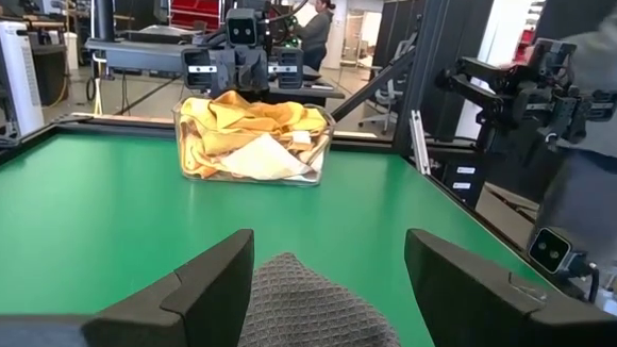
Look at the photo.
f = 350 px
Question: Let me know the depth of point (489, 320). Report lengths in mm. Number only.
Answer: 66

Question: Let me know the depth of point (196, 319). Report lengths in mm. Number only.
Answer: 62

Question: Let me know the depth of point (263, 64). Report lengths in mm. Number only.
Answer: 539

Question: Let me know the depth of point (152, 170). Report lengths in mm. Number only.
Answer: 561

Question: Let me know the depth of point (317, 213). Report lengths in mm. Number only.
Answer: 497

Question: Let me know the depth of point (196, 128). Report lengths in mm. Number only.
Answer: 525

